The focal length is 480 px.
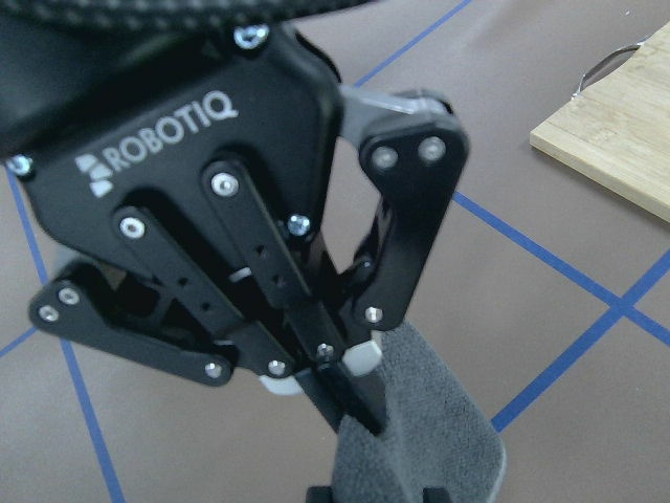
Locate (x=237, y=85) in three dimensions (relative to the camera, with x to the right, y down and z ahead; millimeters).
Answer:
(-21, -35, 104)

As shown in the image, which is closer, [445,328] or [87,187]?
[87,187]

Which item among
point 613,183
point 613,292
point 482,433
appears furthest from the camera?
point 613,183

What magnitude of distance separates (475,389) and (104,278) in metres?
0.293

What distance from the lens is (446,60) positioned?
0.589 meters

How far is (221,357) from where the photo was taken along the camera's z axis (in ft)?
0.492

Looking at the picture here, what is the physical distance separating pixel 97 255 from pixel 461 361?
1.002 feet

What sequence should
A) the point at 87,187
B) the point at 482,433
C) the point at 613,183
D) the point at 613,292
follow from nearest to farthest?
1. the point at 87,187
2. the point at 482,433
3. the point at 613,292
4. the point at 613,183

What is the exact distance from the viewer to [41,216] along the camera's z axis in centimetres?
11.9

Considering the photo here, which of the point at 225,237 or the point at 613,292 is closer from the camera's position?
the point at 225,237

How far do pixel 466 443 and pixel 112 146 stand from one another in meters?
0.186

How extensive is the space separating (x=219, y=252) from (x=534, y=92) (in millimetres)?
482

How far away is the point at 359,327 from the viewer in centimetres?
14.8

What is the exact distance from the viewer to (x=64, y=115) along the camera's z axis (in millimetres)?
103

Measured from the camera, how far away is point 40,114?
0.100 meters

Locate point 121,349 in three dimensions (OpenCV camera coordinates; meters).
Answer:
(-0.064, 0.030, 0.145)

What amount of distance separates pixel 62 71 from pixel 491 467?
8.77 inches

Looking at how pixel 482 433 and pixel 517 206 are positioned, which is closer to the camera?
pixel 482 433

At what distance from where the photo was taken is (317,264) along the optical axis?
0.137 meters

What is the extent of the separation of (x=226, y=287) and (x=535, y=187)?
38.2 centimetres

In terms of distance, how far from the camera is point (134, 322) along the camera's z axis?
144 mm

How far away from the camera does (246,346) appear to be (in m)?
0.147

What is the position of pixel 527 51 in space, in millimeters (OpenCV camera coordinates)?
(217, -226, 551)
